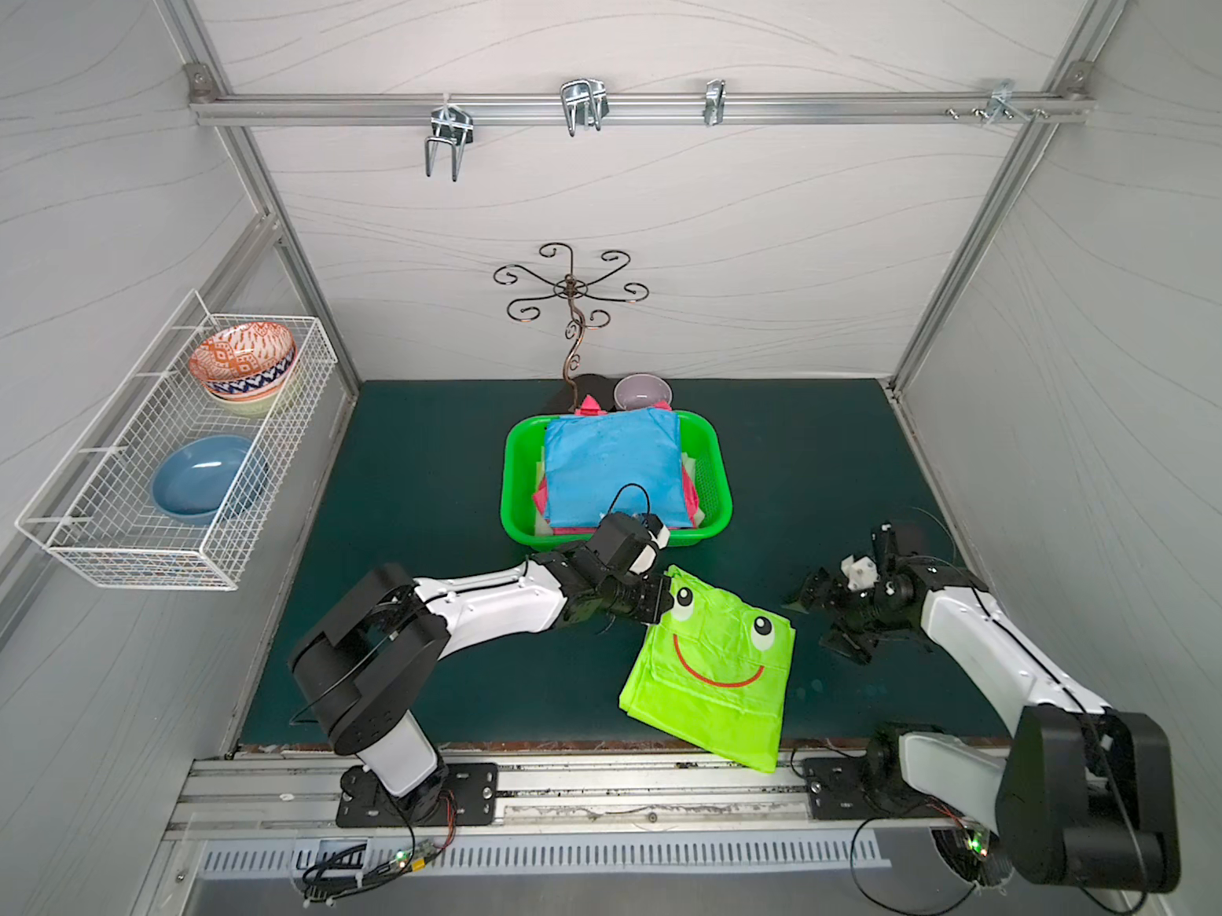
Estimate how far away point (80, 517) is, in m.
0.58
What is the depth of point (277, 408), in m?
0.68
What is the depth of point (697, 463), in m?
1.07
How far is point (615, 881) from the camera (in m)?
0.70
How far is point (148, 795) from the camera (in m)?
0.70
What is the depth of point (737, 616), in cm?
87.9
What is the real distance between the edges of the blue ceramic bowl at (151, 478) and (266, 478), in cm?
13.6
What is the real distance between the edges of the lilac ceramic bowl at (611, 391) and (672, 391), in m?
0.12
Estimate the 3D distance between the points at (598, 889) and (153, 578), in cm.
62.0
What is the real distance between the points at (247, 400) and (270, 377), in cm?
3.9
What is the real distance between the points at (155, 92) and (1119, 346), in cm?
127.2
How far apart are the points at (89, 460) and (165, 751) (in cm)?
39.2
